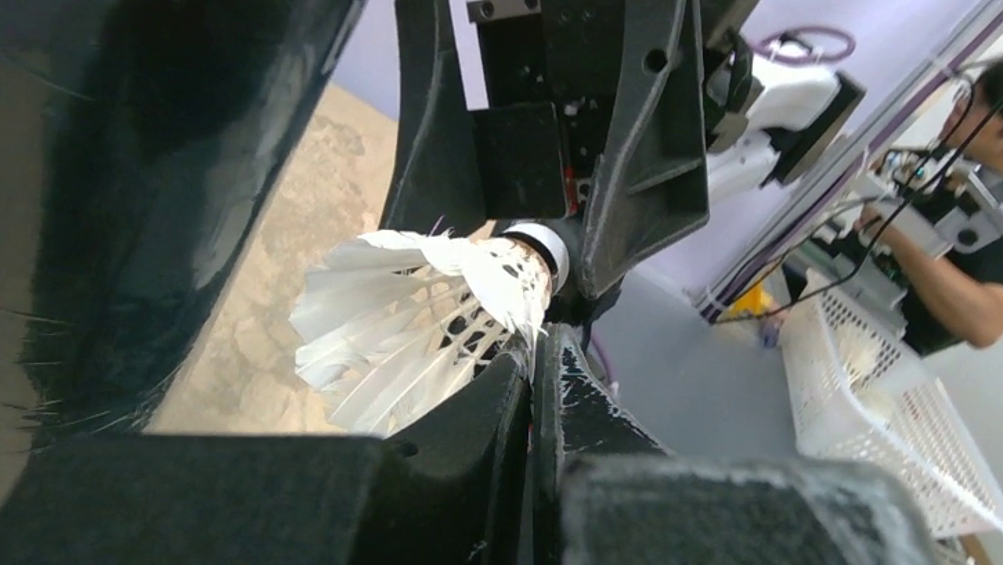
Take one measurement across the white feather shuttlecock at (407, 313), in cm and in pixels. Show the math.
Real size ≈ 6.8 cm
Opposite edges: (304, 379), (520, 242)
Size in pixels = √((520 − 304)² + (379 − 242)²) = 256 px
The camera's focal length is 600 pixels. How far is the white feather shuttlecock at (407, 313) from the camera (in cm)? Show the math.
Distance = focal length × real size ÷ size in pixels = 600 × 6.8 ÷ 256 = 15.9 cm
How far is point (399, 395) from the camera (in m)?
0.160
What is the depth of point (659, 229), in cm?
21.2
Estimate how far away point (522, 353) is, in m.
0.123
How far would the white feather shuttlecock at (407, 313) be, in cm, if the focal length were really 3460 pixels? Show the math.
Distance = focal length × real size ÷ size in pixels = 3460 × 6.8 ÷ 256 = 91.9 cm
